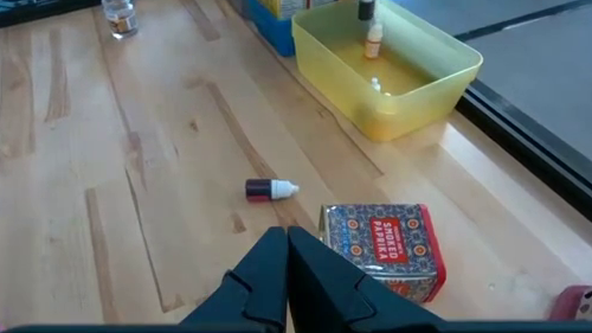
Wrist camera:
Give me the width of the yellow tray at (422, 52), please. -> ~8.1in
